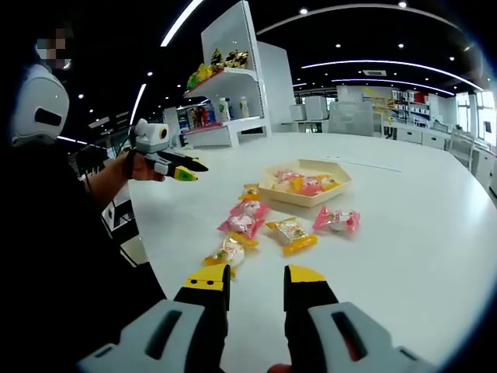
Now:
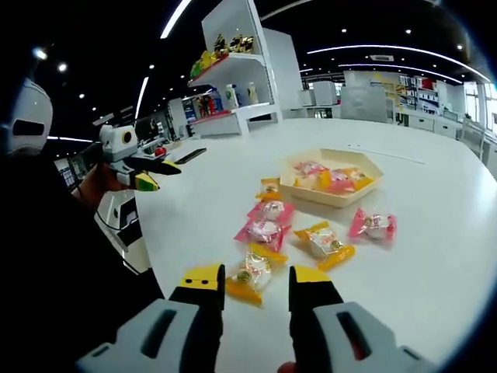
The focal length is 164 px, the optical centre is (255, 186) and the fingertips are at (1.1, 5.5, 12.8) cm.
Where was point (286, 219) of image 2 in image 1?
[261, 215]
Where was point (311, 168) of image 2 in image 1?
[287, 175]
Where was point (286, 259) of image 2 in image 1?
[257, 244]
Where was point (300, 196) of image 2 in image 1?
[276, 198]
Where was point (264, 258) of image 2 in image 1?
[238, 241]
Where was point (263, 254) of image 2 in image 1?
[238, 239]
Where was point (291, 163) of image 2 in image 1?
[271, 172]
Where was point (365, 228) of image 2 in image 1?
[328, 223]
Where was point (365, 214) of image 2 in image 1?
[329, 211]
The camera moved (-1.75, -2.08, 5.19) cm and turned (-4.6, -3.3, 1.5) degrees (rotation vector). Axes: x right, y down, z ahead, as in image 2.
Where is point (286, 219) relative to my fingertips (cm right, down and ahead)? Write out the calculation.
Same point in image 1: (261, 215)
Lens distortion: small
With the camera's turn undone = (261, 215) rotated by (4.6, 3.3, -1.5) degrees = (271, 201)
Parallax in y = 201 - 219 = -18 px
Pixels from centre = 201 - 186 = 15 px
Depth = (focal length × move down - pixels from centre × move ahead) / parallax = (164 × (-2.08) - 15 × 5.19) / (-18) = (-341.12 - 77.85) / (-18) = -418.97 / (-18) = 23.3 cm
Right of the camera = (x - centre x) × depth / focal length = (286 - 255) × 23.3 / 164 = 4.4 cm
Down from the camera = (y - centre y) × depth / focal length = (219 - 186) × 23.3 / 164 = 4.7 cm
Offset = (right, down, depth) - fingertips = (4.4, 4.7, 23.3) - (1.1, 5.5, 12.8) = (3.3, -0.8, 10.5) cm
Is that point where the fingertips would close? no
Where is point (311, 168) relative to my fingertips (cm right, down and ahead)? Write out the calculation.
Same point in image 1: (287, 175)
Lens distortion: too large to triangulate
Depth ≈ 31.0 cm
Right of the camera ≈ 11.1 cm
Down from the camera ≈ -3.7 cm
Offset = (right, down, depth) - fingertips = (11.1, -3.7, 31.0) - (1.1, 5.5, 12.8) = (10.0, -9.2, 18.2) cm
Is that point where the fingertips would close? no
